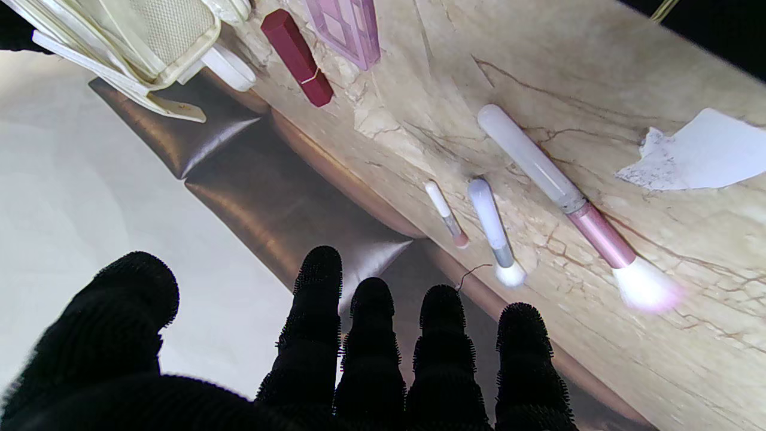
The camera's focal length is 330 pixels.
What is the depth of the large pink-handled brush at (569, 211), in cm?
16.4
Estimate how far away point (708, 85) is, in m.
0.09
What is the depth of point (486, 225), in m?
0.26
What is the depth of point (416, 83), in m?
0.19
